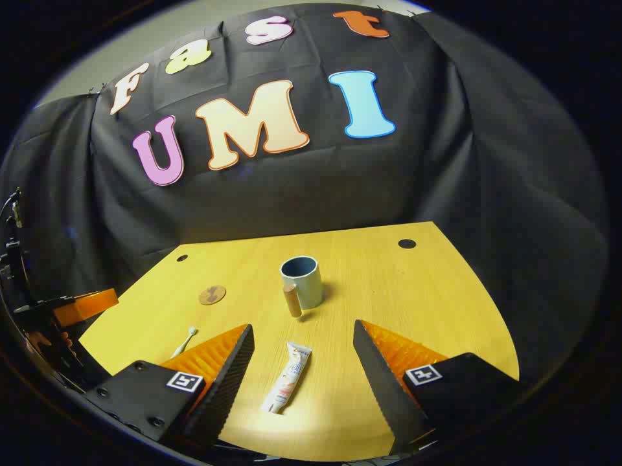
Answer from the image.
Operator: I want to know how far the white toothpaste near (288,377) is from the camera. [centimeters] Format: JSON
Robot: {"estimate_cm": 23.6}
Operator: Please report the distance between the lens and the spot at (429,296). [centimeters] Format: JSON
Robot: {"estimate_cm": 37.6}
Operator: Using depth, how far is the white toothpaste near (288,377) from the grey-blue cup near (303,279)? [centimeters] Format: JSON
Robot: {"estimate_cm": 20.4}
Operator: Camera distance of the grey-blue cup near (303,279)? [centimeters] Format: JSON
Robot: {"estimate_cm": 38.3}
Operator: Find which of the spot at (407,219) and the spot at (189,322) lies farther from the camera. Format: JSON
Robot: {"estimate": "spot at (407,219)"}
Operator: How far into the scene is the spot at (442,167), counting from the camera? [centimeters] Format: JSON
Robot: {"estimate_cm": 61.6}
